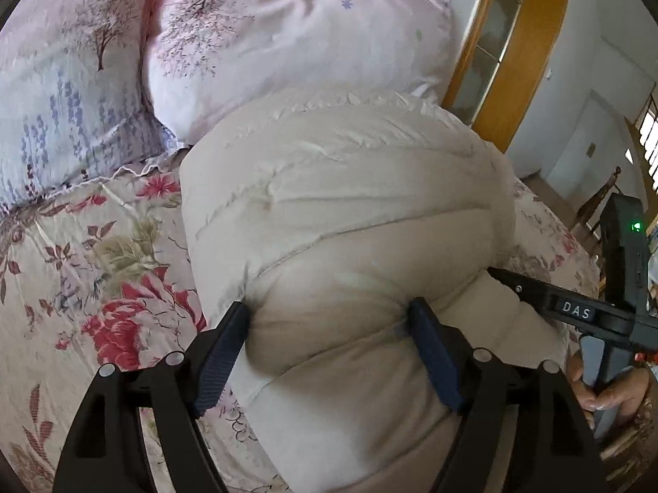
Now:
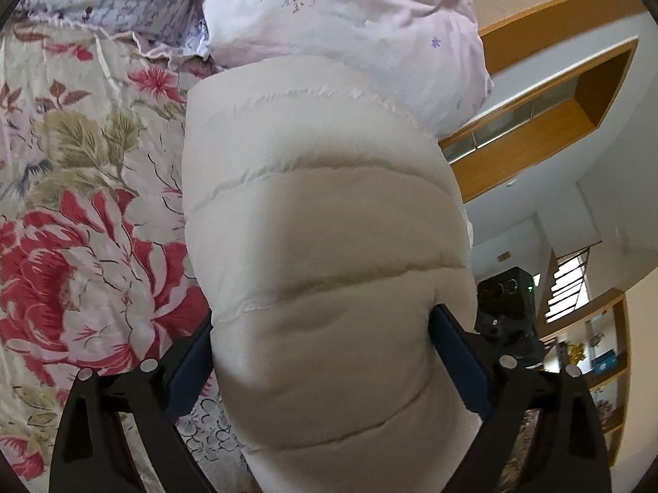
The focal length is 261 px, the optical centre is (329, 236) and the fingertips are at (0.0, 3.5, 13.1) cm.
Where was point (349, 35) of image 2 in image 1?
[267, 58]
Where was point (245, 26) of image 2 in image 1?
[191, 110]
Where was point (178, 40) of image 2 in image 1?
[161, 148]
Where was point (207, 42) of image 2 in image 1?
[176, 138]
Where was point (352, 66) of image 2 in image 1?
[290, 78]
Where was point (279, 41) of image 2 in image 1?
[221, 103]
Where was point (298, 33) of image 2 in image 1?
[229, 87]
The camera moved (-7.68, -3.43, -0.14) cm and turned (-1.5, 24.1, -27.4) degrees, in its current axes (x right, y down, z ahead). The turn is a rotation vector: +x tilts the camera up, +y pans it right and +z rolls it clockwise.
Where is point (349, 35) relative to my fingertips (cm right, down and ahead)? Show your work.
In image 1: (267, 58)
Lens distortion: significant, but it mostly cancels in the depth
Without the rotation = (267, 58) rotated by (1.5, -24.1, 27.4) degrees = (248, -14)
Shift in x = 248 - 349 = -101 px
Pixels from centre = 248 - 329 = -81 px
Depth = (focal length × move right - pixels from centre × move ahead) / shift = (261 × (-7.68) - (-81) × (-0.14)) / (-101) = (-2004.48 - 11.34) / (-101) = -2015.82 / (-101) = 20.0 cm
Right of the camera ≈ 1.9 cm
Down from the camera ≈ -19.7 cm
From the fingertips = (right, down, depth) - fingertips = (1.9, -19.7, 20.0) - (0.0, 3.5, 13.1) = (1.9, -23.2, 6.9) cm
Between the fingers? no
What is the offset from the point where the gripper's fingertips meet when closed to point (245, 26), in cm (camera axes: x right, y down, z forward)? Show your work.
In image 1: (191, 110)
Lens distortion: significant, but it mostly cancels in the depth
Without the rotation = (191, 110) rotated by (1.5, -24.1, 27.4) degrees = (119, -41)
Shift in x = 119 - 245 = -126 px
Pixels from centre = 119 - 329 = -210 px
Depth = (focal length × move right - pixels from centre × move ahead) / shift = (261 × (-7.68) - (-210) × (-0.14)) / (-126) = (-2004.48 - 29.4) / (-126) = -2033.88 / (-126) = 16.1 cm
Right of the camera ≈ -7.2 cm
Down from the camera ≈ -18.0 cm
From the fingertips = (right, down, depth) - fingertips = (-7.2, -18.0, 16.1) - (0.0, 3.5, 13.1) = (-7.2, -21.5, 3.0) cm
Between the fingers? no
